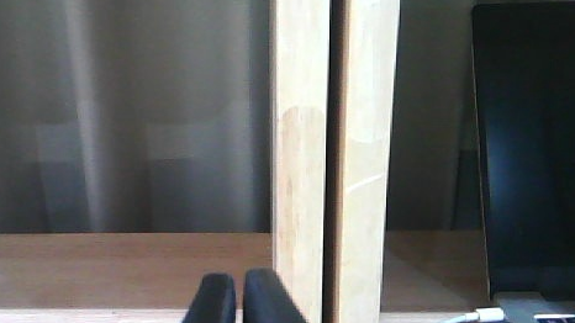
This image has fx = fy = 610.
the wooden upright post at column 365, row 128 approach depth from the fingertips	0.13 meters
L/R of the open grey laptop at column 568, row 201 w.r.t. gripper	Right
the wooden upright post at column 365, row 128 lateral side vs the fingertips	Right
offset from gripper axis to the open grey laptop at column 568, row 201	Right 0.24 meters / down 0.12 meters
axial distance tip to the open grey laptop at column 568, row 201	0.30 meters
